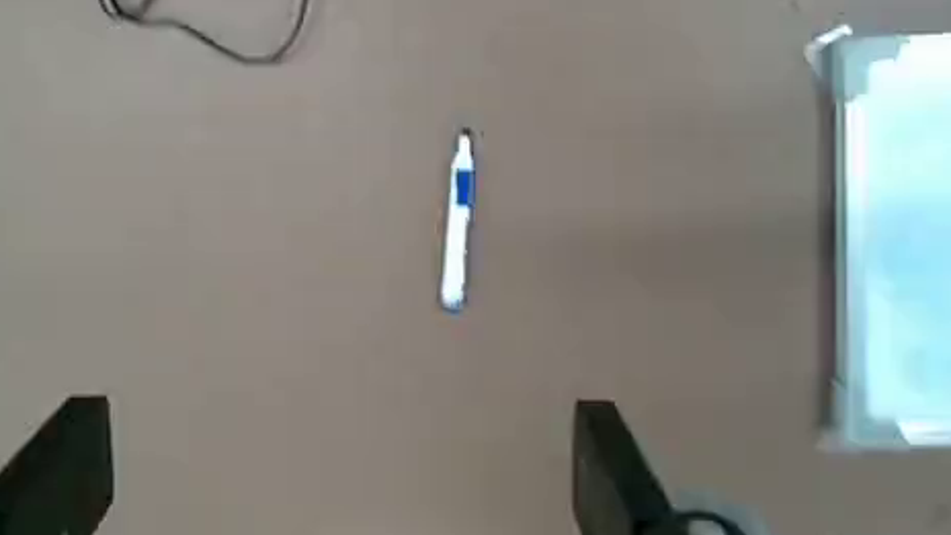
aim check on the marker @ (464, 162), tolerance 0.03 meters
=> No.
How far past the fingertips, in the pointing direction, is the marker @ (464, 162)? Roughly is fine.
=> About 0.44 meters.
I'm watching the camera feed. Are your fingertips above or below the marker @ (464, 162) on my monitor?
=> Below.
